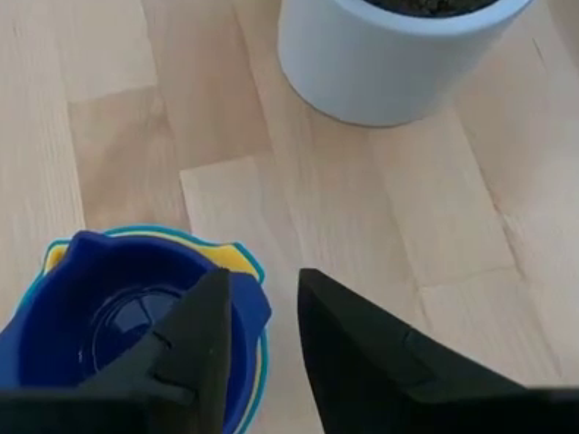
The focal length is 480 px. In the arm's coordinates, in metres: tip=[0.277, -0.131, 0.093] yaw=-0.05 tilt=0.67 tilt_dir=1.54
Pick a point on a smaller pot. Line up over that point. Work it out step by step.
Smaller pot: at (397, 30)
Spot straight below the gripper: (247, 336)
Error right in the picture ≈ 0.051 m
Error up in the picture ≈ 0.100 m
Picture right, in the arm's axes = (cos(yaw), sin(yaw)) = (cos(-0.05), sin(-0.05)) = (0.999, -0.050)
Picture up, in the arm's axes = (-sin(yaw), cos(yaw)) = (0.050, 0.999)
Move = error right × picture right + error up × picture up = 0.051 × (0.999, -0.050) + 0.100 × (0.050, 0.999) = (0.056, 0.097) m
Goal = tip + move = (0.277, -0.131) + (0.056, 0.097) = (0.333, -0.034) m
Distance to move = √(0.056² + 0.097²) = 0.112 m
Lined up already (within 0.02 m)? 0.112 ≥ 0.02, so no
